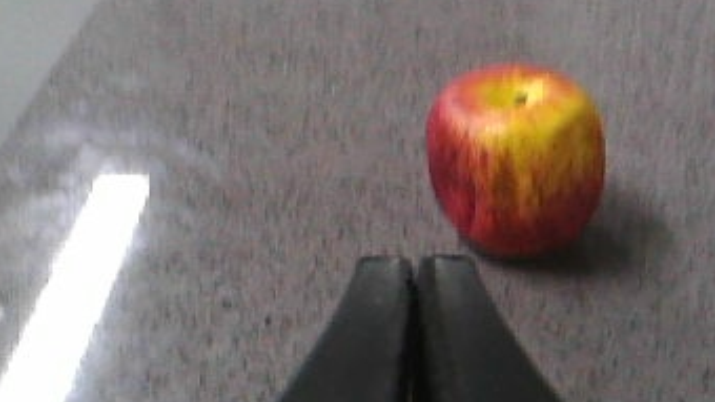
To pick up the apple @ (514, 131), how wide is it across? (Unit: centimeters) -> ~7.1 cm
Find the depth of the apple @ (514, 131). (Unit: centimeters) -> ~39.2 cm
